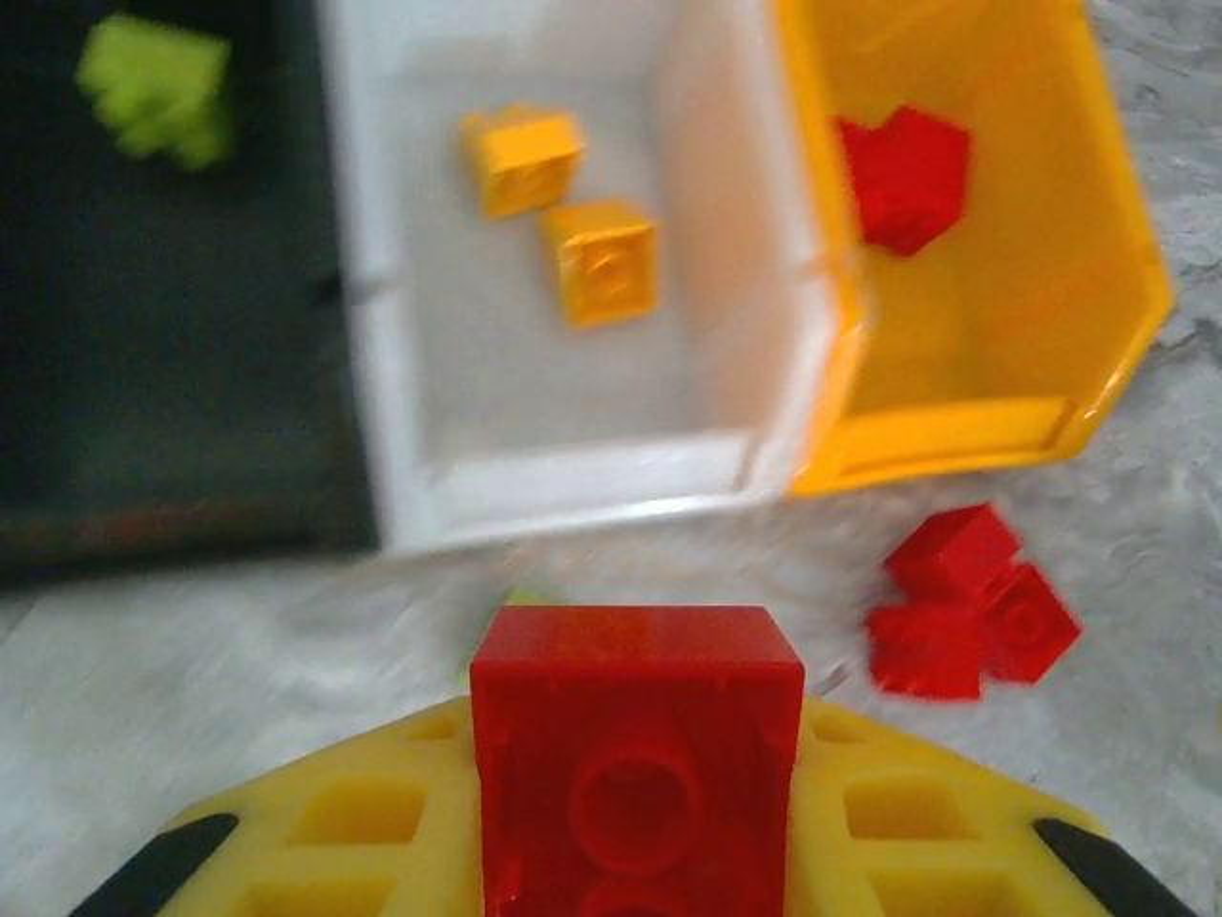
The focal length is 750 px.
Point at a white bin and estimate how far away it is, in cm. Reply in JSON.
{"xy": [510, 421], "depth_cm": 25.0}
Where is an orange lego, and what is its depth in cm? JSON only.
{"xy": [600, 239], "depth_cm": 23.8}
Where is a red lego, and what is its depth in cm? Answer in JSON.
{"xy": [638, 726], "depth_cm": 6.3}
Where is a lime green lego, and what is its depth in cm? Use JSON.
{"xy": [149, 77], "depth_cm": 21.1}
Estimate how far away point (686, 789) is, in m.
0.062
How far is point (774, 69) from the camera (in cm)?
21.1
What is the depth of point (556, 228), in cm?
24.1
